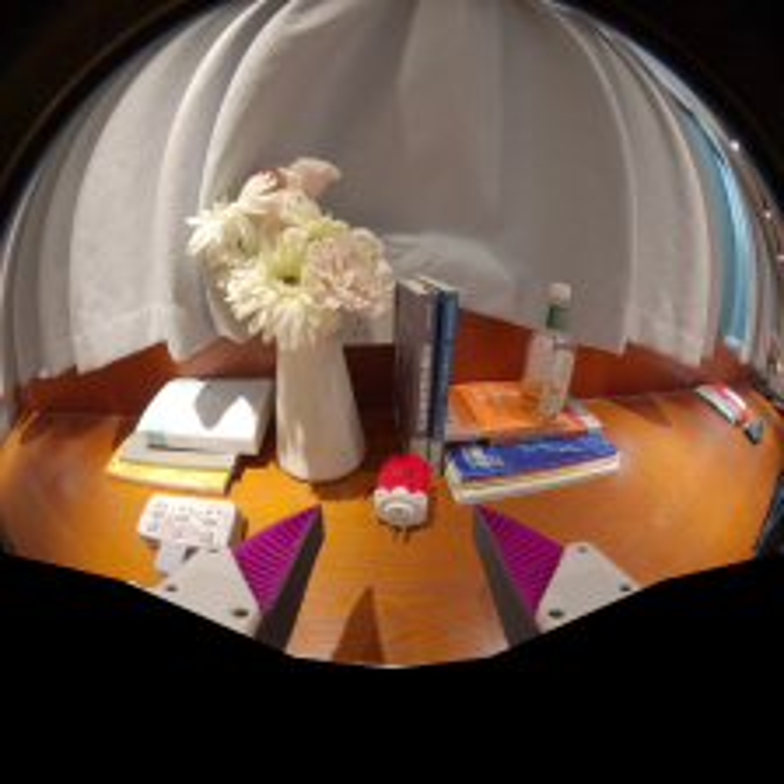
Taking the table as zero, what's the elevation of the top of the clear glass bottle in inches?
Its top is 9.4 inches up.
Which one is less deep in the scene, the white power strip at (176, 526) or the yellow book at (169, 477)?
The white power strip is nearer.
